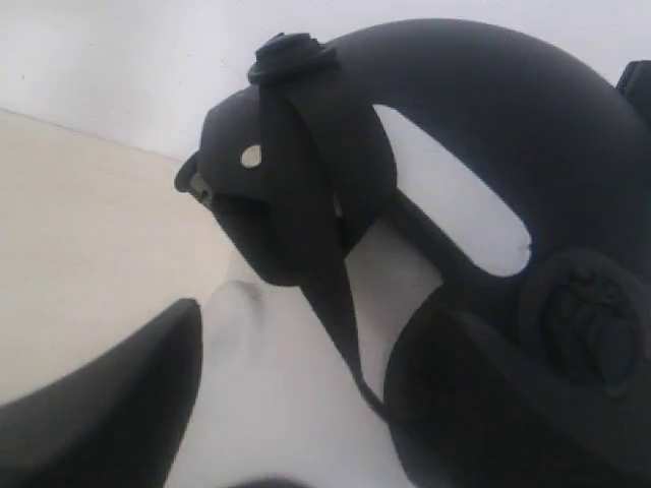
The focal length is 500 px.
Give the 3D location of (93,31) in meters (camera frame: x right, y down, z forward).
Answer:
(-0.237, -0.195, 0.518)

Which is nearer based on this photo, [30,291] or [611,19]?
[30,291]

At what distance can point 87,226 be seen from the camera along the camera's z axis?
0.532 m

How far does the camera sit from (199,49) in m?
0.559

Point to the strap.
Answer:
[316,203]

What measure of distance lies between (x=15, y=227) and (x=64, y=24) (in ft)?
0.680

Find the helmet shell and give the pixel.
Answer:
(509, 122)

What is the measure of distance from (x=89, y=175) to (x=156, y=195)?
0.078 metres

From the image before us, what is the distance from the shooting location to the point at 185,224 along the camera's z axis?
620mm

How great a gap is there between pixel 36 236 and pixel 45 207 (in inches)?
1.59

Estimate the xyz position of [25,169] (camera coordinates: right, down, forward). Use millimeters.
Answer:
(-316, -55, 536)

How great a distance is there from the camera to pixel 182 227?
61.4 centimetres

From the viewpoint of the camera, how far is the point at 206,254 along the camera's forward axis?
605 mm

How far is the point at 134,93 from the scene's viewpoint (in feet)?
1.906

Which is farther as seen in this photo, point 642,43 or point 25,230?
point 642,43

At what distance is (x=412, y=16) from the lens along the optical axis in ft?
1.898

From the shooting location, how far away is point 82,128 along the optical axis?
60.2 centimetres

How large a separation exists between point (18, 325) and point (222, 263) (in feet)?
0.758
